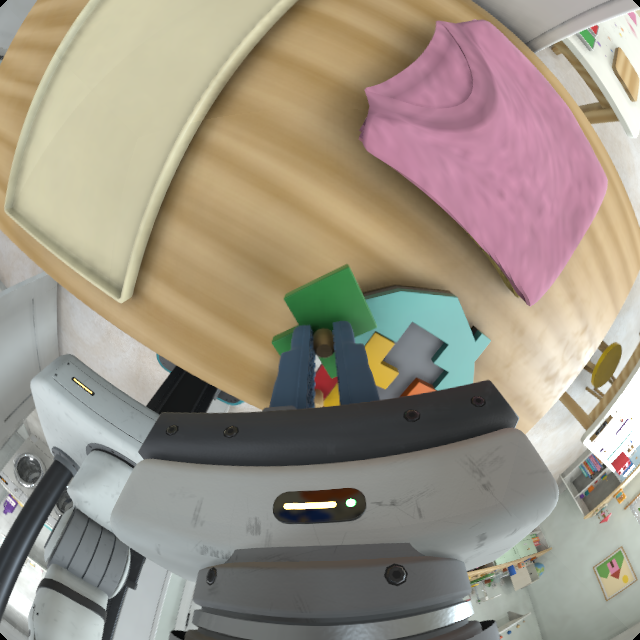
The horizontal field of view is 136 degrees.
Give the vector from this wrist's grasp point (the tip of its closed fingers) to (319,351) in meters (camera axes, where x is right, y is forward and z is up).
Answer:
(-0.002, -0.013, -0.007)

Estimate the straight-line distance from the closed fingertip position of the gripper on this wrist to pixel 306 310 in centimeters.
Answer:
2.0

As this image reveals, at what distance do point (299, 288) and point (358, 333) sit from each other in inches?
1.81

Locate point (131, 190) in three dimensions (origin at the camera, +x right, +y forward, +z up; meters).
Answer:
(-0.165, 0.176, 0.113)

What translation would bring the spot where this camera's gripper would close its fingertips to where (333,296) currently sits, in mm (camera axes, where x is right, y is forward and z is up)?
(6, -6, 25)

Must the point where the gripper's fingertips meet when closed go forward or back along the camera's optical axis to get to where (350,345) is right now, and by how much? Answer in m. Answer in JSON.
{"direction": "back", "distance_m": 0.034}

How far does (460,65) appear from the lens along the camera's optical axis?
0.374 feet

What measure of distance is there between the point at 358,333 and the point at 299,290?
4.5 cm

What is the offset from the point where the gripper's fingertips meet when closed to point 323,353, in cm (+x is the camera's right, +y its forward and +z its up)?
(0.0, -1.3, -0.8)

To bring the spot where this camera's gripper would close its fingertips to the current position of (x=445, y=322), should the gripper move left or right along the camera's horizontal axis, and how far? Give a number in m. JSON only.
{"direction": "right", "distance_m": 0.103}

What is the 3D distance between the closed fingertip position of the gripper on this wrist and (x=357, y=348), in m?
0.040

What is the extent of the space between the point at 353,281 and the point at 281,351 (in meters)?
0.064

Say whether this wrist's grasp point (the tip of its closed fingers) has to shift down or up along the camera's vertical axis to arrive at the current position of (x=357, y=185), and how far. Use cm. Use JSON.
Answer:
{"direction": "up", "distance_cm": 11.2}

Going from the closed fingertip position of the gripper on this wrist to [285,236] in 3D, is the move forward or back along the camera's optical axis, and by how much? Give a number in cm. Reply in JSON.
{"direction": "forward", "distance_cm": 3.8}

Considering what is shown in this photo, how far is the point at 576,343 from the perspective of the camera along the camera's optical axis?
0.242 meters

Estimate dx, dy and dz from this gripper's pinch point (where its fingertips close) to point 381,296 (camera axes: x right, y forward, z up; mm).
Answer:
(44, 37, 29)

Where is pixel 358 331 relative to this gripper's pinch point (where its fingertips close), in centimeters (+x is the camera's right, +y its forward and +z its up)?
(2.2, 0.3, 0.4)

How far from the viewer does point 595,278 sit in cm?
20.5

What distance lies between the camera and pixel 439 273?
212 millimetres

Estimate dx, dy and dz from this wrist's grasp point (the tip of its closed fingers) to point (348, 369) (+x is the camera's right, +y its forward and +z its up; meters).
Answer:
(0.010, -0.051, -0.010)
